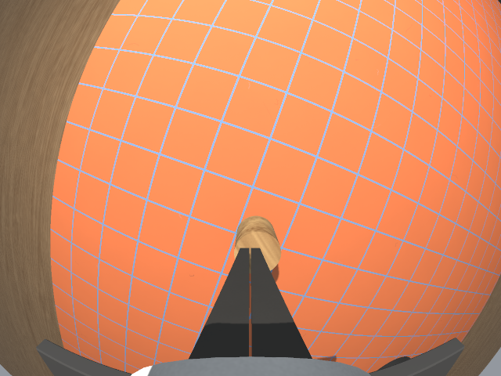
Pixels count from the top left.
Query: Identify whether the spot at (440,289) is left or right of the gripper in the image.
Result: right
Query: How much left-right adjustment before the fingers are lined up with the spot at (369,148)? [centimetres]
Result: 11.0 centimetres right
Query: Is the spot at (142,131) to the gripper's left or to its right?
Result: left
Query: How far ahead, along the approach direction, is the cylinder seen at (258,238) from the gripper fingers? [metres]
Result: approx. 0.007 metres
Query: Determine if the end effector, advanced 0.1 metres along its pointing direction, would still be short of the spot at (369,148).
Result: nope
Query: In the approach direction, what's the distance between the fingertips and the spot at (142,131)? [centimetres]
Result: approx. 5.0 centimetres
